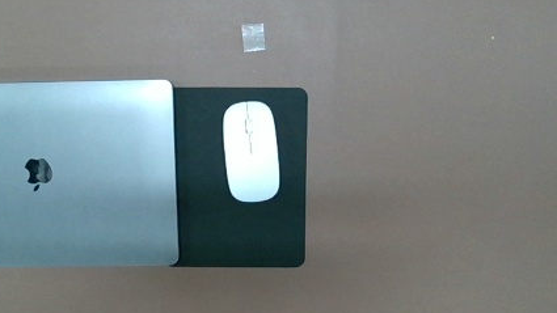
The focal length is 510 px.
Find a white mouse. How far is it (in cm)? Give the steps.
Pixel: (250, 149)
Endpoints: (246, 103), (255, 202)
Size in the image = sqrt((255 - 246)**2 + (202 - 103)**2) = 99 px
Physical size ~ 11.3 cm
Depth = focal length * physical size / size in the image = 510 * 11.3 / 99 = 58.2 cm
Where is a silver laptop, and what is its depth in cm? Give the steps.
Pixel: (41, 174)
Endpoints: (38, 82), (41, 264)
Size in the image = sqrt((41 - 38)**2 + (264 - 82)**2) = 182 px
Physical size ~ 20.7 cm
Depth = focal length * physical size / size in the image = 510 * 20.7 / 182 = 58.0 cm
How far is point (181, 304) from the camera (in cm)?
59.7
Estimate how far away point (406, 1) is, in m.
0.553
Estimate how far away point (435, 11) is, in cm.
55.4
